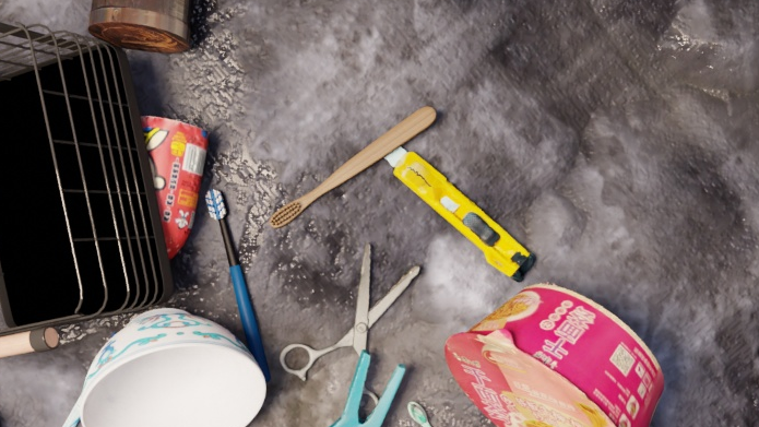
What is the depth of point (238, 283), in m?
0.835
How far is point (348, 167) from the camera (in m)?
0.827
